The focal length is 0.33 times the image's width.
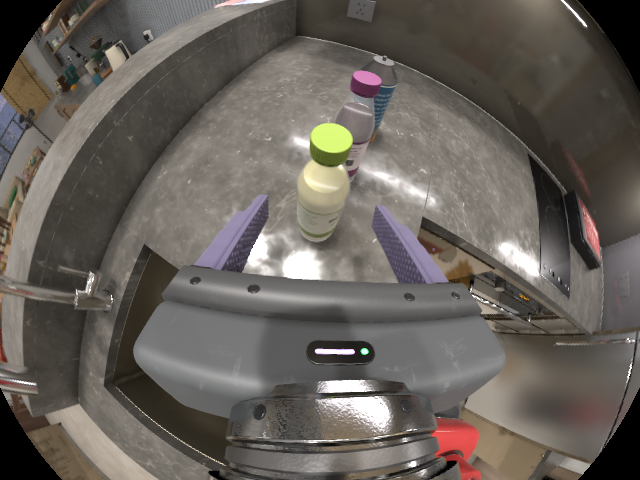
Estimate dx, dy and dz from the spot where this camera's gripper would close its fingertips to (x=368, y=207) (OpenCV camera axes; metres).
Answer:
(0.085, -0.029, 0.165)

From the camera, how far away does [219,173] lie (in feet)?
1.212

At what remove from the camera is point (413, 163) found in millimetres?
410

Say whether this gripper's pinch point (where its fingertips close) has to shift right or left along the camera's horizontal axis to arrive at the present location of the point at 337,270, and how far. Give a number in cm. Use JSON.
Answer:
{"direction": "right", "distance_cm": 2.6}

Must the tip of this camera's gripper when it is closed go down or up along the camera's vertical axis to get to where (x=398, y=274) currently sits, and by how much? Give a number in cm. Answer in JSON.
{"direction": "down", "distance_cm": 5.3}

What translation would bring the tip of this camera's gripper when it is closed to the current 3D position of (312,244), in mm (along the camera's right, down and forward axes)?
(-14, 36, 139)

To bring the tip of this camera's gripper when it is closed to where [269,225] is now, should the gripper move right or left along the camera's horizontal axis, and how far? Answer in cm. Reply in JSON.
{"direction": "left", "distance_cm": 8.6}

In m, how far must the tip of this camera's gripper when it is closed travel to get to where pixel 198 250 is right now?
0.249

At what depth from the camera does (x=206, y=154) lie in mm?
380

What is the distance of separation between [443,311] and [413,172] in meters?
0.404

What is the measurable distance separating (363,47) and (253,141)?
0.602 m

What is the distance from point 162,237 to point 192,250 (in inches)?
3.12

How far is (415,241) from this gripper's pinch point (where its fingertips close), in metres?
0.098

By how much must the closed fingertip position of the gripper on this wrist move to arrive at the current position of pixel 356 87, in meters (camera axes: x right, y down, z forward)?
(0.039, -0.139, -0.016)

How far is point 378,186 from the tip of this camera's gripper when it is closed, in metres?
0.222

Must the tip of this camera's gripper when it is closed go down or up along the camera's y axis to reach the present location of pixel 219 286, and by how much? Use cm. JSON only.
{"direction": "down", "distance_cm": 4.6}

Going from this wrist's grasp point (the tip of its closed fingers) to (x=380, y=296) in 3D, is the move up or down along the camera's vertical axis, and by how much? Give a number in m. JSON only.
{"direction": "down", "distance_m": 0.050}

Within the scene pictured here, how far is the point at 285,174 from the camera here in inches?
14.85

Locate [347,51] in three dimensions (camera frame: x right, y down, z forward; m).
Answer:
(0.098, -0.674, 0.544)

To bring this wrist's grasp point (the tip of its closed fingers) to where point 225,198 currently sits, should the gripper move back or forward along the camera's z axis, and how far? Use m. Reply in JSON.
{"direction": "forward", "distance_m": 0.150}
